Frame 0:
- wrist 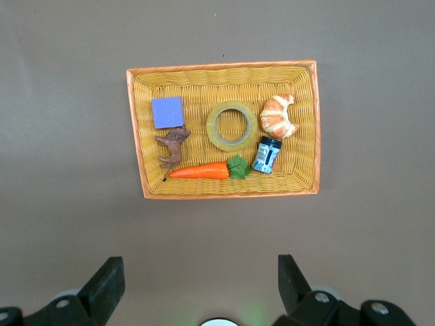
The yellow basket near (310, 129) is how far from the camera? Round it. 58 cm
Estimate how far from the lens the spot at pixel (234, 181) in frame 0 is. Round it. 62 cm
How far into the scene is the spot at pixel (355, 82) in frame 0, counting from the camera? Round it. 60 cm
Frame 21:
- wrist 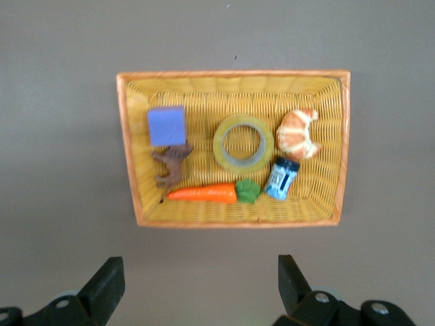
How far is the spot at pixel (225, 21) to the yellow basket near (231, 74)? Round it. 12 cm
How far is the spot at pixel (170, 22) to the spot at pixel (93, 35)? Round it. 15 cm
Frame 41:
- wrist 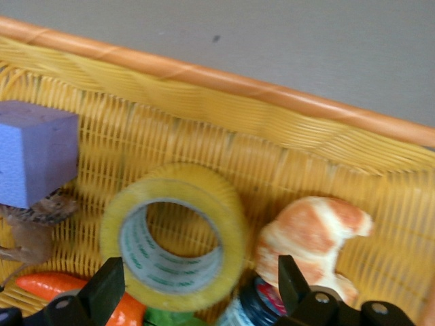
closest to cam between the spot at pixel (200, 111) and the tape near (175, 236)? the spot at pixel (200, 111)
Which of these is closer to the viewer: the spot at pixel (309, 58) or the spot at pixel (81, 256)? the spot at pixel (309, 58)
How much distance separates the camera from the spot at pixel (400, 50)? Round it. 19 cm
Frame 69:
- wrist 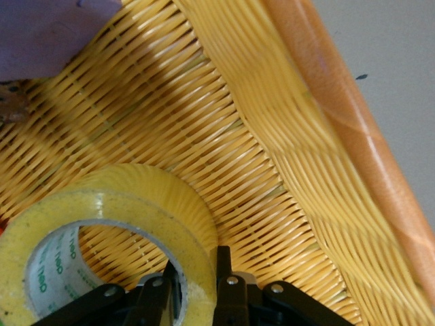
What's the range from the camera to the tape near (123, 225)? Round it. 11 cm
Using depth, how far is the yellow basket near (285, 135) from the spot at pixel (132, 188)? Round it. 7 cm
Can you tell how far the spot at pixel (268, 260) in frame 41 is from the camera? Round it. 20 cm
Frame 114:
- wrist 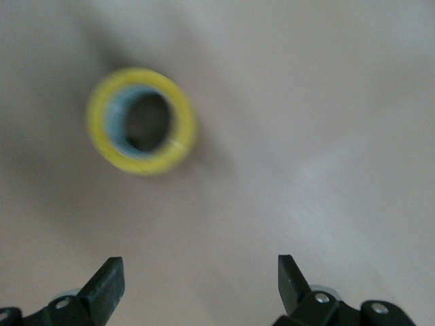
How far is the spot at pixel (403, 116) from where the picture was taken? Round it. 32 cm
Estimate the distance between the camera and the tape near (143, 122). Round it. 32 cm
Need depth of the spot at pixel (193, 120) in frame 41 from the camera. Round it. 21 cm
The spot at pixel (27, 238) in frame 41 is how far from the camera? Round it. 23 cm
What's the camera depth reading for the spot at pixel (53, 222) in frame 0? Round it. 67 cm
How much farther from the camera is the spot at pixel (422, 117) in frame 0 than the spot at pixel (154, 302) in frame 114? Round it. 25 cm
